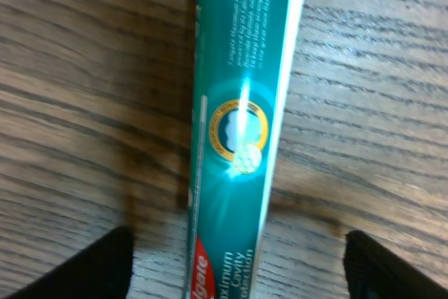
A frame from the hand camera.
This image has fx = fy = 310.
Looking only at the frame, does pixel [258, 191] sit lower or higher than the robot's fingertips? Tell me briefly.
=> In the frame, pixel [258, 191] appears higher than the robot's fingertips.
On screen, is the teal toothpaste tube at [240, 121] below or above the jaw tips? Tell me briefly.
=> The teal toothpaste tube at [240, 121] appears above the jaw tips in the picture.
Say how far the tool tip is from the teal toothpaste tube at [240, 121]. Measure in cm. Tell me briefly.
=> Roughly 4.2 centimeters.
